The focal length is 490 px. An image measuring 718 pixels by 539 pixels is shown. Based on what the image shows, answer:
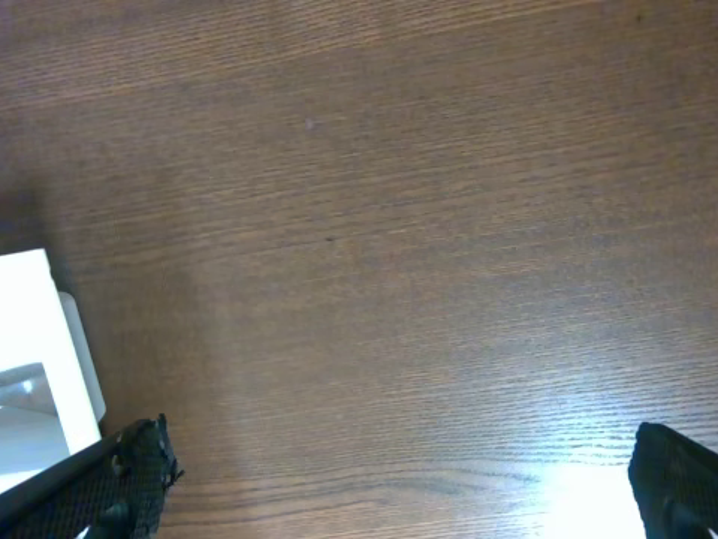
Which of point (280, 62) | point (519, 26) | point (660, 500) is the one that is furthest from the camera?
point (280, 62)

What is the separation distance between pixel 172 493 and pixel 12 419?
0.110m

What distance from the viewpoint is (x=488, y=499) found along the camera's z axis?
0.303m

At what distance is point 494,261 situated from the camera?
0.286m

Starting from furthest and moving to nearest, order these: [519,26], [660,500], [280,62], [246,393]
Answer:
[246,393], [280,62], [519,26], [660,500]

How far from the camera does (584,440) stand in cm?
29.1

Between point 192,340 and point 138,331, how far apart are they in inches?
1.41

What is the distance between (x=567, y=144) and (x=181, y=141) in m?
0.231

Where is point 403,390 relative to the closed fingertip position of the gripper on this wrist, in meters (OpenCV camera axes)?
(0.021, 0.041, 0.207)

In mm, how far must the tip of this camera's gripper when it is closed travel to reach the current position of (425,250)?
204

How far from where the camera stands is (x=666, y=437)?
3.14 inches

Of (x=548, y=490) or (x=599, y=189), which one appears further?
(x=548, y=490)

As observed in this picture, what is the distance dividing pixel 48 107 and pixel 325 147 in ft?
0.571

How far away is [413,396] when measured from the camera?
0.989 ft

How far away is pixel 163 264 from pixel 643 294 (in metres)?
0.294

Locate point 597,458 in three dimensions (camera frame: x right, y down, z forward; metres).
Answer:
(0.149, 0.118, 0.291)

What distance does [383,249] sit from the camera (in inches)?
11.57

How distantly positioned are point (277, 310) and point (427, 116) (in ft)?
0.488

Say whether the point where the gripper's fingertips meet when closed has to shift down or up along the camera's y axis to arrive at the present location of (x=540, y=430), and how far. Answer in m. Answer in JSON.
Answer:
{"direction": "down", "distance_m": 0.066}

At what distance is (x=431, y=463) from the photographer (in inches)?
12.01

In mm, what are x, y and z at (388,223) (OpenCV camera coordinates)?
(18, -27, 292)

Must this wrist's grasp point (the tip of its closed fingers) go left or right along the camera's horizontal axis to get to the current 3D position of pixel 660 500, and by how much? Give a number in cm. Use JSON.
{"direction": "right", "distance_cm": 4.5}

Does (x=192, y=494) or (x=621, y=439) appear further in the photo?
(x=192, y=494)

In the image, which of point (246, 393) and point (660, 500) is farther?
point (246, 393)

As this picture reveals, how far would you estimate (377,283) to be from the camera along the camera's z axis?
297mm

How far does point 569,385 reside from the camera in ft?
0.945

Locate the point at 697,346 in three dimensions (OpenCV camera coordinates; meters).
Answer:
(0.204, 0.046, 0.275)
